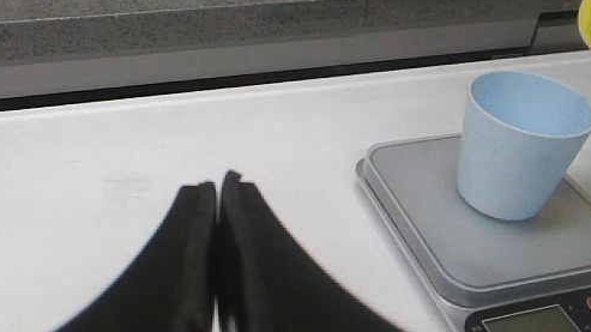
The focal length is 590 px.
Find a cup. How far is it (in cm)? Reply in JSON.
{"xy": [518, 166], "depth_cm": 37.0}
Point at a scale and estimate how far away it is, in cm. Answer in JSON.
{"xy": [512, 287], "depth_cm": 36.4}
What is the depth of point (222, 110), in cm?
58.0
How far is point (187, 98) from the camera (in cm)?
59.8
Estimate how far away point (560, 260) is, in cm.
37.8
